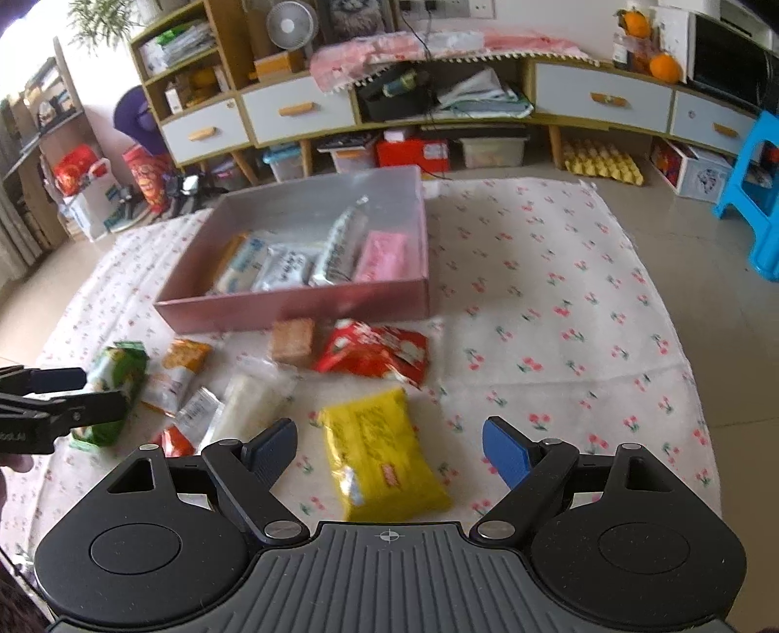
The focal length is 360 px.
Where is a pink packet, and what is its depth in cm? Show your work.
Location: (382, 262)
Endpoints: (361, 255), (405, 260)
Size in pixels = sqrt((405 - 361)^2 + (260 - 255)^2) = 44 px
True size ≈ 3.9 cm
Depth = focal length * true size / size in pixels = 360 * 3.9 / 44 = 31.9 cm
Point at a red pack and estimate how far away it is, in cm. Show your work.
Location: (358, 348)
Endpoints: (327, 344), (427, 361)
Size in pixels = sqrt((427 - 327)^2 + (361 - 344)^2) = 101 px
True size ≈ 7.4 cm
Depth = focal length * true size / size in pixels = 360 * 7.4 / 101 = 26.4 cm
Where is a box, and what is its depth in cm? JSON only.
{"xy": [301, 210], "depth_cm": 42.2}
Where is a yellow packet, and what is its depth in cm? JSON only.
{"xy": [385, 482], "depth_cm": 19.1}
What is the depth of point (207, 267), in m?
0.37
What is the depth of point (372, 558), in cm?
5.0
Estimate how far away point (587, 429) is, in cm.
20.7
